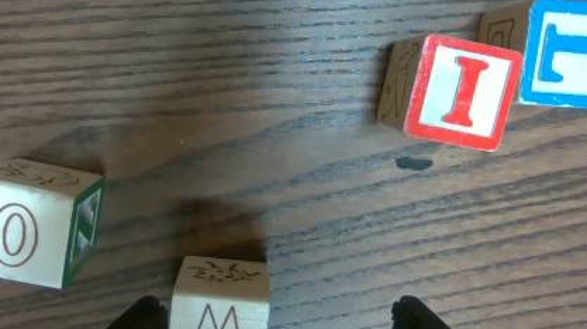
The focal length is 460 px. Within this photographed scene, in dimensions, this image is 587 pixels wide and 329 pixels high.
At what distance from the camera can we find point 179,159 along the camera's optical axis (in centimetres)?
16.0

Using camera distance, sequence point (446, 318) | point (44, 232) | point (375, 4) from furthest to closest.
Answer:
point (446, 318)
point (375, 4)
point (44, 232)

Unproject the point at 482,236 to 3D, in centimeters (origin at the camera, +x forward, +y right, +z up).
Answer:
(17.5, 7.1, -2.7)

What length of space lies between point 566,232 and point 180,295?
0.145 m

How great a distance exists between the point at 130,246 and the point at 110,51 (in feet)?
0.228

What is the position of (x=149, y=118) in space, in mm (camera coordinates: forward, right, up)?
(156, -50, 16)

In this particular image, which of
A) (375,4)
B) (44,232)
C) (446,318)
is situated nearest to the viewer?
(44,232)

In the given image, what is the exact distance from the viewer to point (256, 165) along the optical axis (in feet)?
0.534

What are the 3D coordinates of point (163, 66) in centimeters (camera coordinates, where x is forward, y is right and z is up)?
(15.4, -4.4, 3.3)

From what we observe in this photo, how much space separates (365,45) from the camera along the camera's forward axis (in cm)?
15.9

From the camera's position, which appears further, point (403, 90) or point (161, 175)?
point (161, 175)

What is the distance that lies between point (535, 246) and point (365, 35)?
0.103 m

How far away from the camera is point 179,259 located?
0.166m

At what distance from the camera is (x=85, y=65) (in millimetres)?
151

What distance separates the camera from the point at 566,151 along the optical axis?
17.2 centimetres

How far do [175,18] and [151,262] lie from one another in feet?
0.285

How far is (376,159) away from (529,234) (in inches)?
2.64

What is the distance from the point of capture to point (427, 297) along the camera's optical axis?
0.584 ft

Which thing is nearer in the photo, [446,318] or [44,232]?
[44,232]

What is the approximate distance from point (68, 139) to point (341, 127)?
0.096 meters

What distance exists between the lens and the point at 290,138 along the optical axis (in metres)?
0.162

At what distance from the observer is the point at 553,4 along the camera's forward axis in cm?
13.0

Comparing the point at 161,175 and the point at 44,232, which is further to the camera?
the point at 161,175
